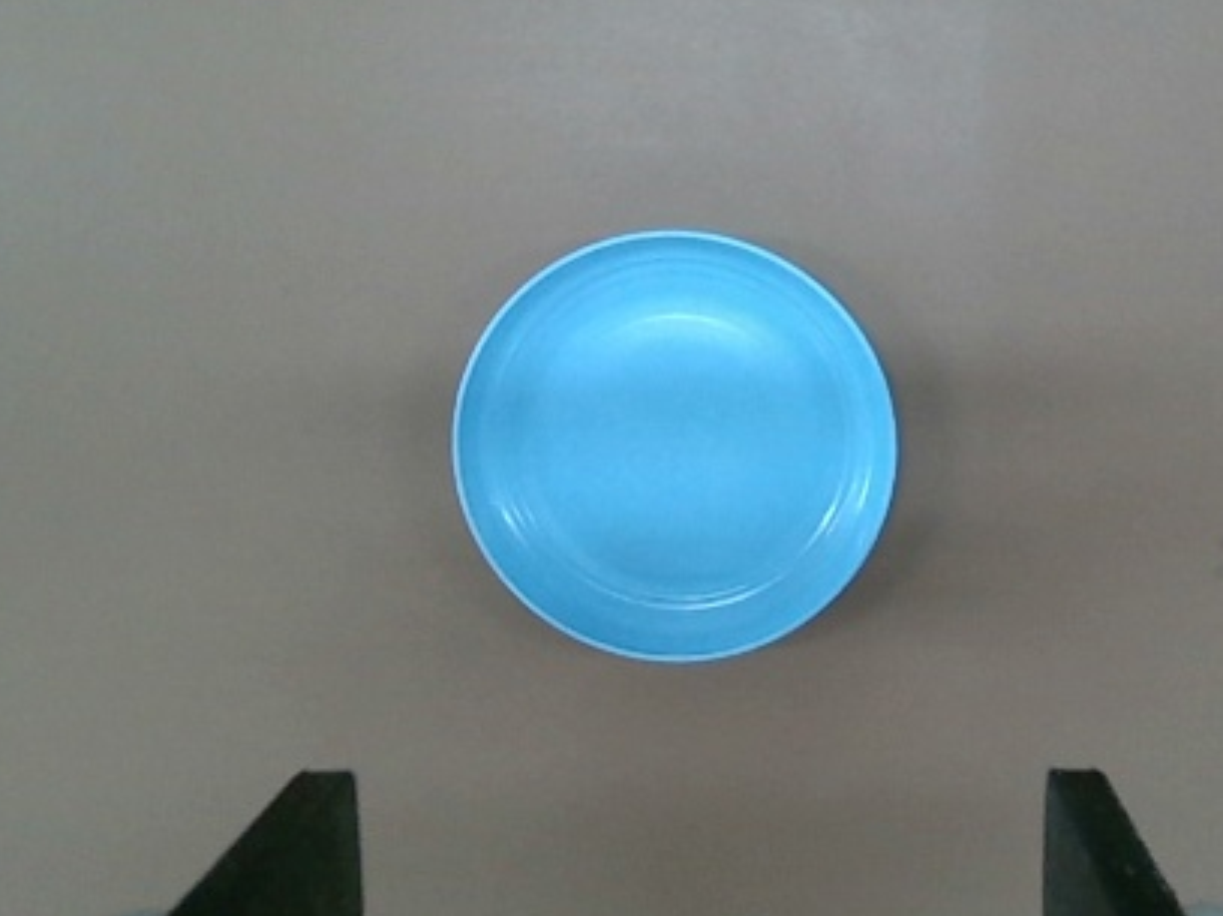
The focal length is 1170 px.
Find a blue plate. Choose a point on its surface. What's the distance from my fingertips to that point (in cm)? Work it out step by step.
Where the fingertips would meet: at (705, 795), depth ≈ 16.4 cm
Blue plate: at (671, 445), depth ≈ 54.0 cm
Ahead = object depth - fingertip depth = 54.0 - 16.4 = 37.6 cm
Right of the fingertips ≈ -3.9 cm
Down from the fingertips ≈ -2.0 cm
Distance = √(ahead² + right² + down²) = √(37.6² + (-3.9)² + (-2.0)²) = 37.9 cm
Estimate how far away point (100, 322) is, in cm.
53.8
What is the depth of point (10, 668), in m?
0.56
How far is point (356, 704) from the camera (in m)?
0.57
